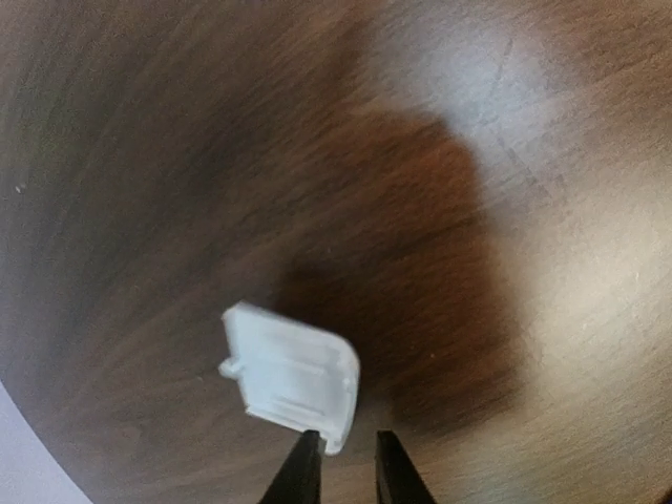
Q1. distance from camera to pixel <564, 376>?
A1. 82 mm

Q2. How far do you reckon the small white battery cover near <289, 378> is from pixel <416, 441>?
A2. 45 mm

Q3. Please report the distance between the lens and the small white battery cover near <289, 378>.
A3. 103 mm

